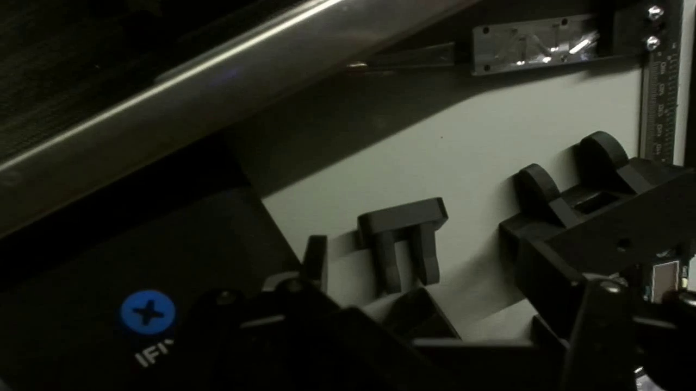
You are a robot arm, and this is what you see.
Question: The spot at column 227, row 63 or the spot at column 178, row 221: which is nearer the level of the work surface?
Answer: The spot at column 178, row 221

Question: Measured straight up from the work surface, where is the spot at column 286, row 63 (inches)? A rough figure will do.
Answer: Around 3 inches

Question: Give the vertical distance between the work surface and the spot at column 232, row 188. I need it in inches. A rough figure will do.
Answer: Around 1 inch

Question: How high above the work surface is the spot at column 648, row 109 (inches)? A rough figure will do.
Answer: Around 0 inches

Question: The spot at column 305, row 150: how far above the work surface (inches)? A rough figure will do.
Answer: Around 0 inches

